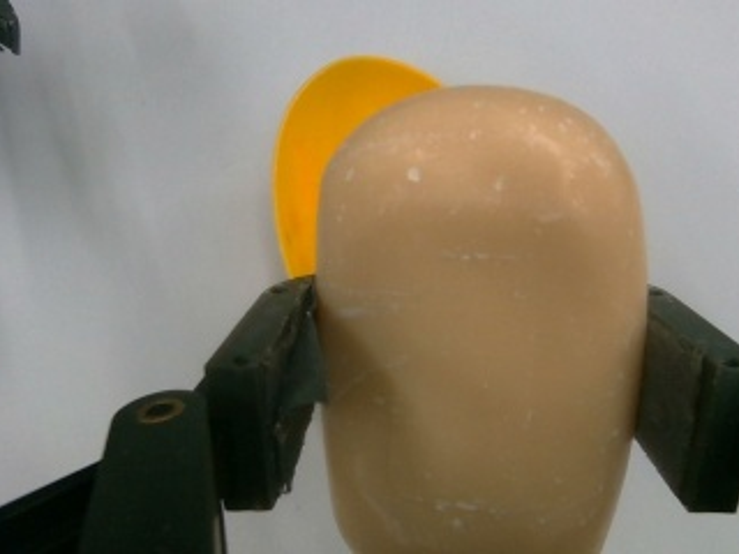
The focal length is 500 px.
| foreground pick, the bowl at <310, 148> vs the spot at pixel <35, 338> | the bowl at <310, 148> |
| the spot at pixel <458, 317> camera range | 75 millimeters |
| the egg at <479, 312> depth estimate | 74 millimeters |
